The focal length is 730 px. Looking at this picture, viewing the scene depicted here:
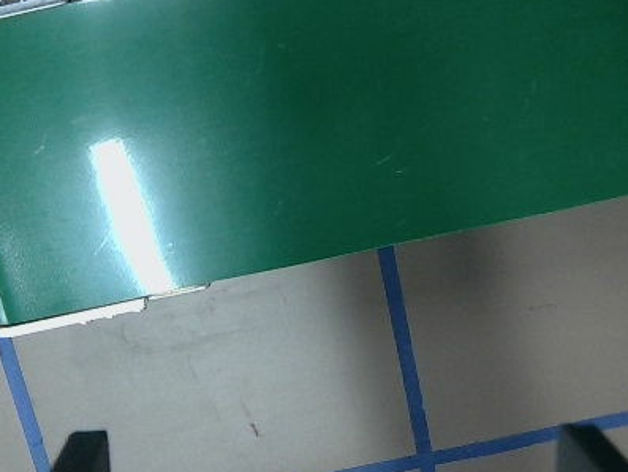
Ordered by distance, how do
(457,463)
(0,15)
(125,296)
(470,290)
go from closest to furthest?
(0,15)
(125,296)
(470,290)
(457,463)

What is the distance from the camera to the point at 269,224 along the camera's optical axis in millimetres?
371

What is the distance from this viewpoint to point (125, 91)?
1.151 feet

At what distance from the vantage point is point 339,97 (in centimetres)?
35.9

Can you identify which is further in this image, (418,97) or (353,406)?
(353,406)

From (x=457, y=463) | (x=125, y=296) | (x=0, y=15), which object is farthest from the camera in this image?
(x=457, y=463)

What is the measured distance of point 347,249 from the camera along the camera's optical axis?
1.240 ft

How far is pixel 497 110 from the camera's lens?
0.365 meters

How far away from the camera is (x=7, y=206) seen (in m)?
0.361

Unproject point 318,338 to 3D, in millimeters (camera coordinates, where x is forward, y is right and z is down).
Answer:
(464, 3, 63)

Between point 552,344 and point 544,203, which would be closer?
point 544,203

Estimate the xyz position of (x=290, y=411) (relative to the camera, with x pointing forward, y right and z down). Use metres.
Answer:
(0.475, -0.015, 0.111)

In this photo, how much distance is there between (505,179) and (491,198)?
0.039ft

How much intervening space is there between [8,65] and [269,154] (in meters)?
0.134

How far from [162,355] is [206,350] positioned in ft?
0.091

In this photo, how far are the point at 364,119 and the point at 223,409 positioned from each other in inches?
8.54

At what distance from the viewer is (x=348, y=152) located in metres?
0.365

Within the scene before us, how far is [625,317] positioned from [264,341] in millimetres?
225

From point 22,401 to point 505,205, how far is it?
31.7cm

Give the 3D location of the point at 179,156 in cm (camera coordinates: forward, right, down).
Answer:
(36.0, -6.7, -4.0)

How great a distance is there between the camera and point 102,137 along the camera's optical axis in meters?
0.355

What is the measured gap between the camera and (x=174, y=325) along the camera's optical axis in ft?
1.495

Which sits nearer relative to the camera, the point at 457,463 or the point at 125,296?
the point at 125,296
